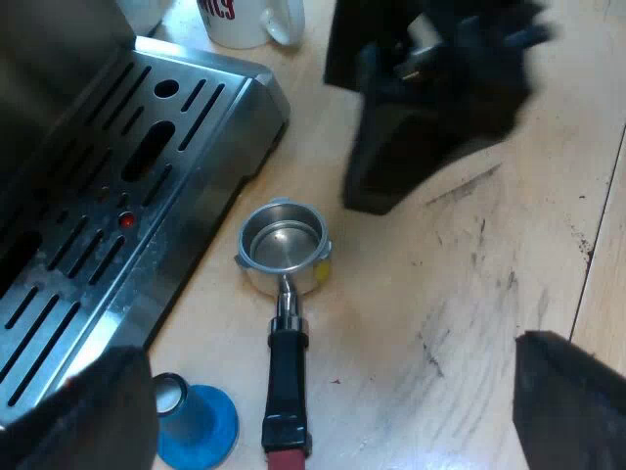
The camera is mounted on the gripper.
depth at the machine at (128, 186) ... 392mm
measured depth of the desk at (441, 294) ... 391mm
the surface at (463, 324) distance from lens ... 378mm
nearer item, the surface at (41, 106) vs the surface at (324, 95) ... the surface at (41, 106)
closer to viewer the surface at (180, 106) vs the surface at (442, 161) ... the surface at (442, 161)
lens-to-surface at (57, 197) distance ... 393mm
